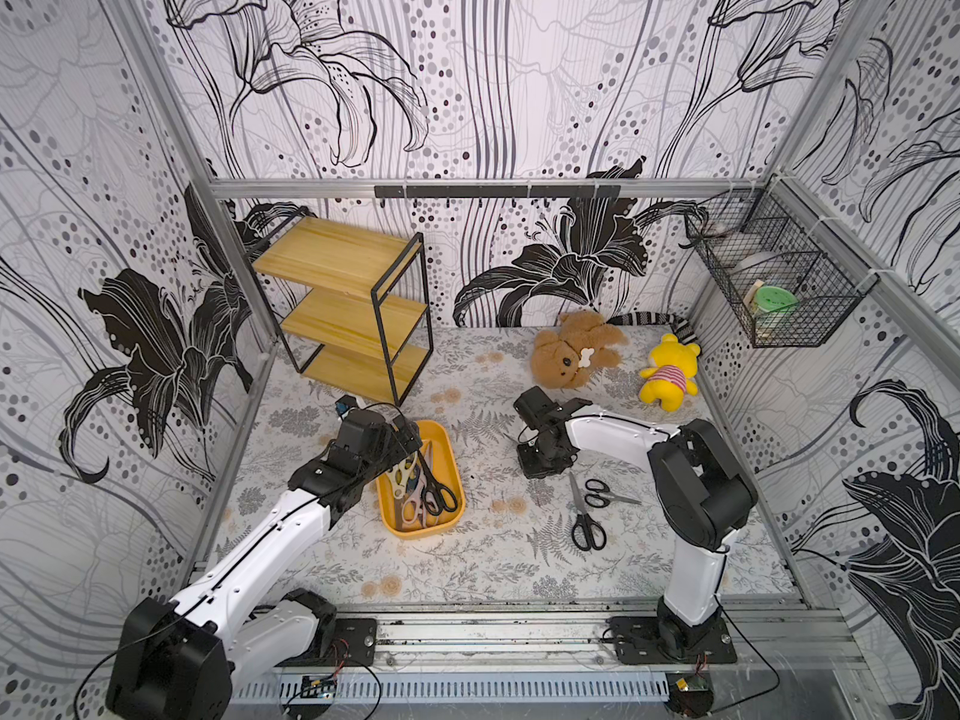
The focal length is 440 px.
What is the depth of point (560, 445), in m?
0.73
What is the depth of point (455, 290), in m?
1.18
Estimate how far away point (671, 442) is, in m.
0.55
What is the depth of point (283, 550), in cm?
49.6
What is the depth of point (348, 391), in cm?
109.8
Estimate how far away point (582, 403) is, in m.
0.72
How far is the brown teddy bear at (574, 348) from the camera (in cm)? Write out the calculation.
True size ~ 23.1 cm
Edges: (532, 372), (615, 325)
Apparent size = sqrt((615 - 532)**2 + (372 - 325)**2) = 95 px
Depth = focal length * true size / apparent size = 440 * 23.1 / 95 = 107.0 cm
